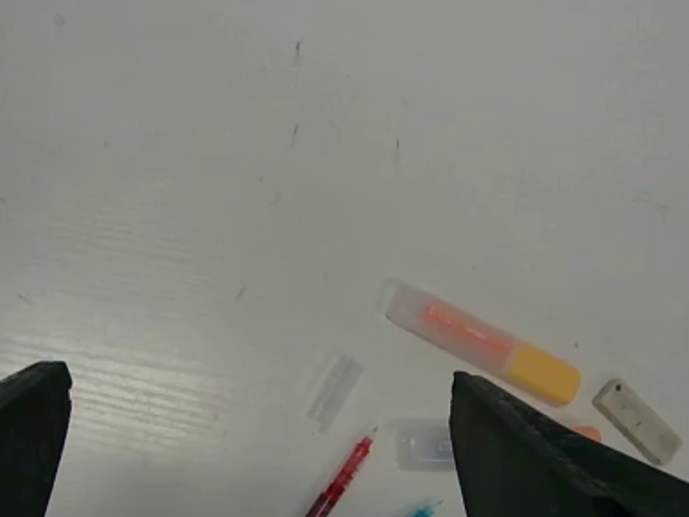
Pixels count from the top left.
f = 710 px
- the white table at pixel (160, 85) camera depth: 41.5 centimetres
- depth offset the orange highlighter at pixel (479, 349) relative to the spot at pixel (17, 365): 5.4 centimetres
- depth at the pale eraser at pixel (637, 419): 42.4 centimetres
- larger camera distance the spot at pixel (56, 203) or the spot at pixel (496, 438): the spot at pixel (56, 203)
- dist the pale eraser at pixel (637, 419) to the white table at pixel (160, 85): 34.3 centimetres
- dist the spot at pixel (277, 232) to the orange highlighter at pixel (479, 349): 13.4 centimetres
